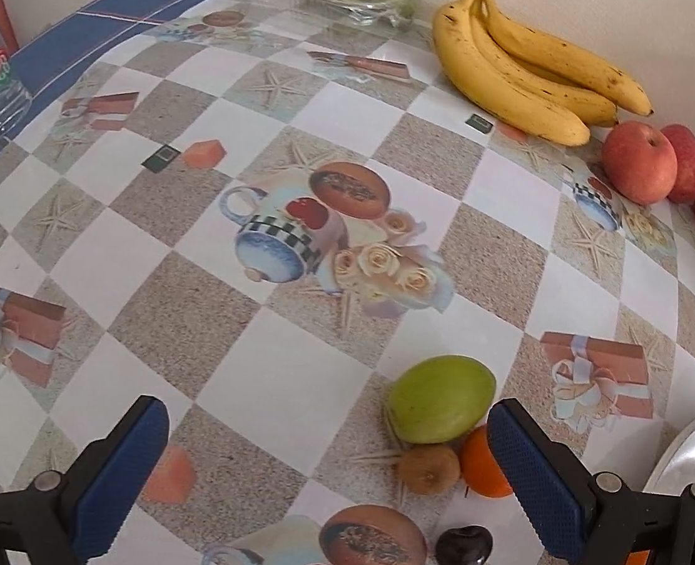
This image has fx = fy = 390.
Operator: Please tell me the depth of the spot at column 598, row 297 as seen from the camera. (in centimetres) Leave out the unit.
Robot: 21.6
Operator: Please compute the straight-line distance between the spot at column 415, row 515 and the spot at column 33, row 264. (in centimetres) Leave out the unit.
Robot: 27.3
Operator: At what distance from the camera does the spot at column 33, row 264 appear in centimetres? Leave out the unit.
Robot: 19.3
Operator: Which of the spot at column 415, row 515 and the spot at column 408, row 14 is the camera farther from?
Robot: spot at column 408, row 14
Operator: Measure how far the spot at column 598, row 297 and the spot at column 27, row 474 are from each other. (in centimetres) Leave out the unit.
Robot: 36.3
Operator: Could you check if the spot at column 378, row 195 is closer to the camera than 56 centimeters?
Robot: Yes
